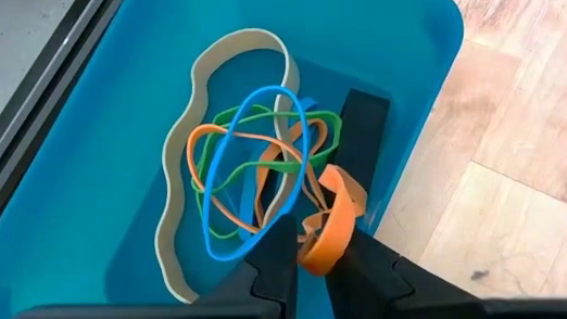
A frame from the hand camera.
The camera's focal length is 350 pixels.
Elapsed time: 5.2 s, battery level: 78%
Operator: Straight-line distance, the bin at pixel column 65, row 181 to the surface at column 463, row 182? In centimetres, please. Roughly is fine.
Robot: 18 centimetres.
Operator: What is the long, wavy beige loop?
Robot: It is a wide rubber band.
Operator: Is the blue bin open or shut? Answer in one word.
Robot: Open
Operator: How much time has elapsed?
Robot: The elapsed time is 5.2 s.
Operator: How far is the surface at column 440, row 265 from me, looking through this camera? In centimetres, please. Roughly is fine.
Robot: 16 centimetres.
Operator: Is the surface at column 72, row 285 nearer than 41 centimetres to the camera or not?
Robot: Yes.
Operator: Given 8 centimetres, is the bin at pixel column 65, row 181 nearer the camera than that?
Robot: No.
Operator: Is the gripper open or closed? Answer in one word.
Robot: Closed
